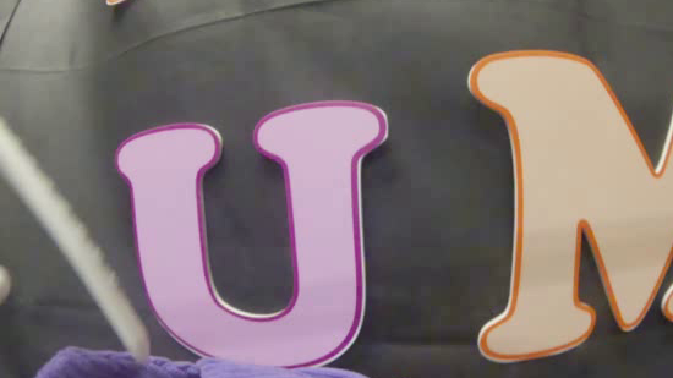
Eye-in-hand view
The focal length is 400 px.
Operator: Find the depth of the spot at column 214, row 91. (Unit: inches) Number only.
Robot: 14.1
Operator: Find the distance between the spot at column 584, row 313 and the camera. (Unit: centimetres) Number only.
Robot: 25.2
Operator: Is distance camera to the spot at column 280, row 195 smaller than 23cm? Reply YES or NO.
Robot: NO
